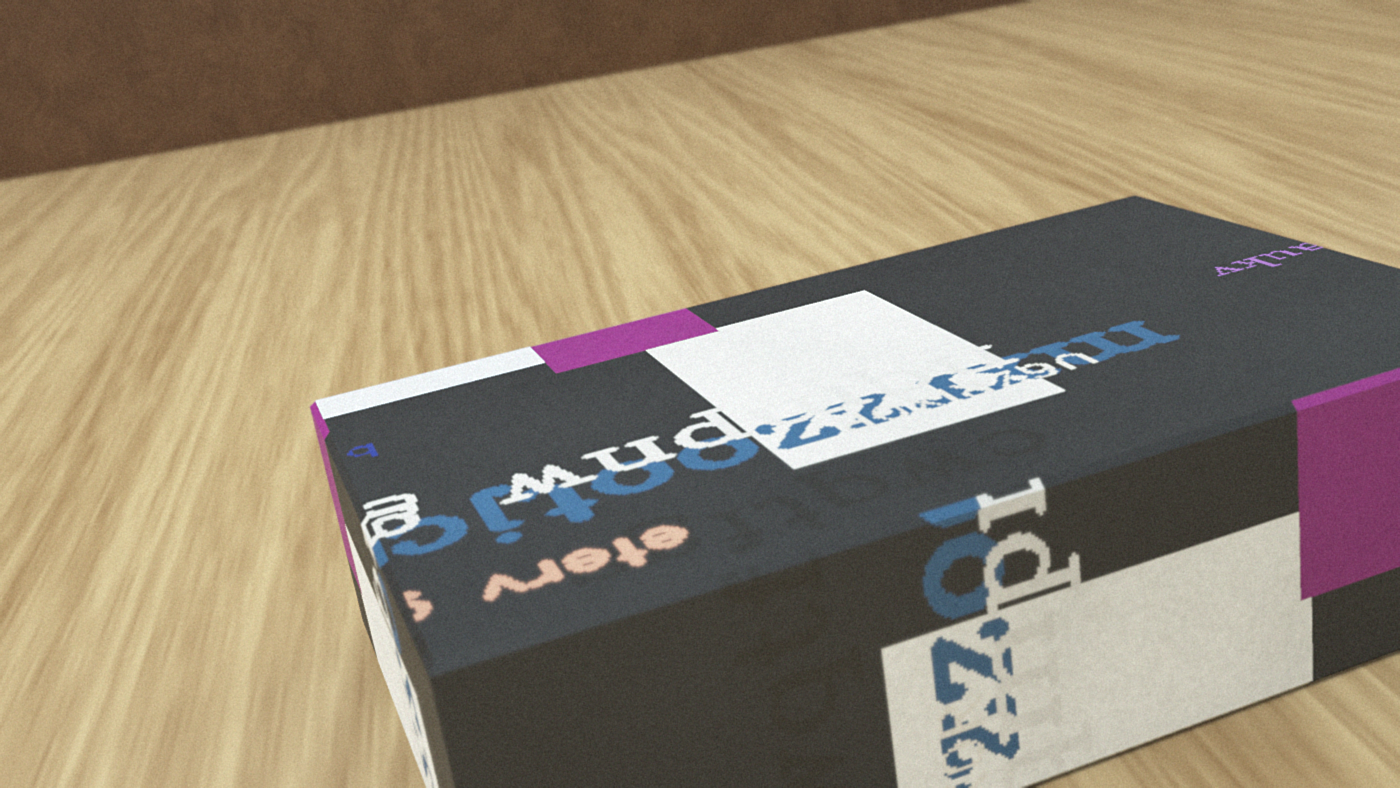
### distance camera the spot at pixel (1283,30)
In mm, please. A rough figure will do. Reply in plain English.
The camera is separated from the spot at pixel (1283,30) by 501 millimeters.

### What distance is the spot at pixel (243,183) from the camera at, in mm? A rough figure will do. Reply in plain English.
Along the camera's viewing axis, the spot at pixel (243,183) is 516 millimeters out.

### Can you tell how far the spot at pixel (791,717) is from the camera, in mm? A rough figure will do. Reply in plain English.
The camera sees the spot at pixel (791,717) at a depth of 139 millimeters.

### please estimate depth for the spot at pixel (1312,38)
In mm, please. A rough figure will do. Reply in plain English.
The spot at pixel (1312,38) is at a depth of 481 millimeters.

